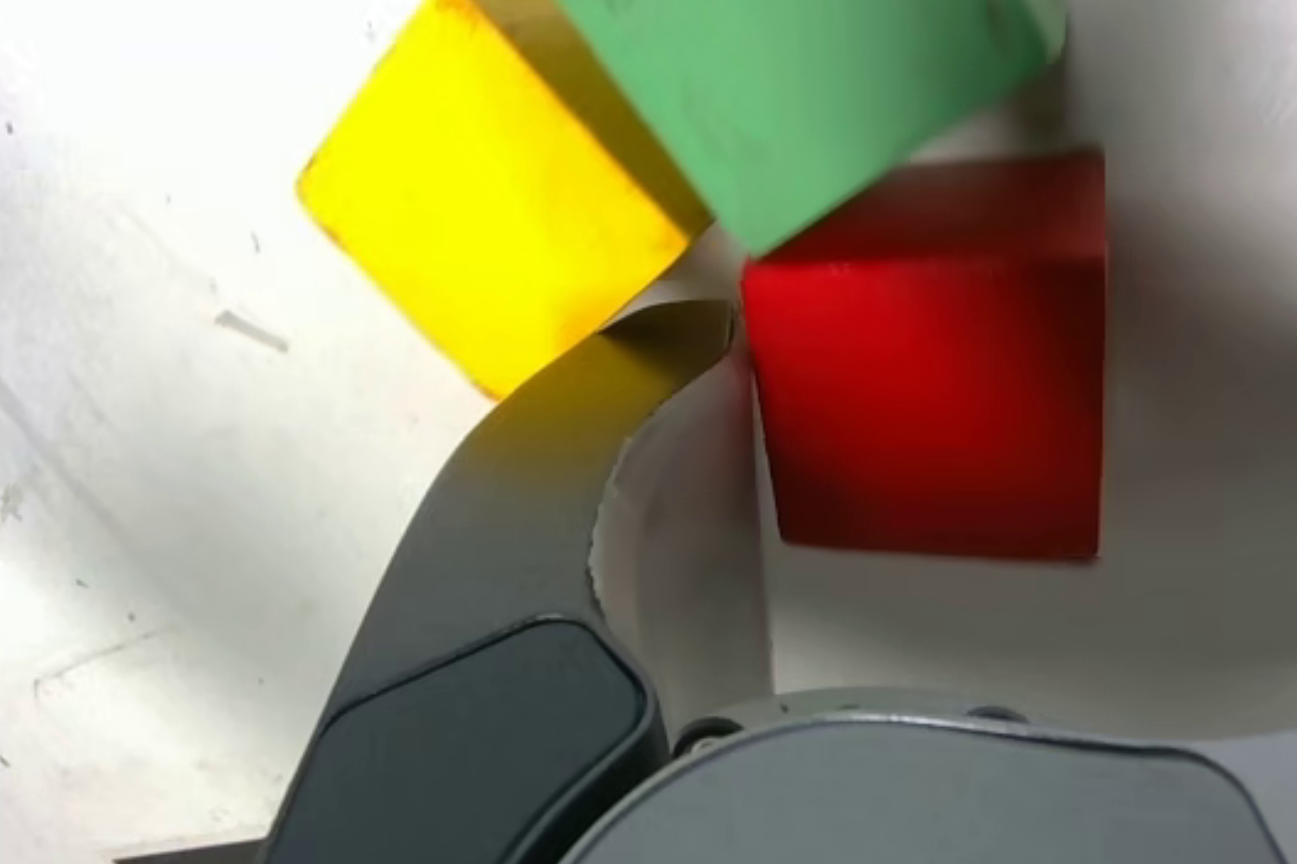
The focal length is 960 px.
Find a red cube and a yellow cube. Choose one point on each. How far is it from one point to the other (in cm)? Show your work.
Red cube: at (929, 331), depth ≈ 11.0 cm
Yellow cube: at (490, 178), depth ≈ 11.5 cm
Gap in the image plane ≈ 5.5 cm
Depth gap = 11.5 - 11.0 = 0.5 cm
Distance = sqrt(gap in the image plane^2 + depth gap^2) = sqrt(5.5^2 + 0.5^2) = 5.5 cm
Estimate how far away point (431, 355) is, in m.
0.186
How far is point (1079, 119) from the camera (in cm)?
13.0
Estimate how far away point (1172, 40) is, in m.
0.122
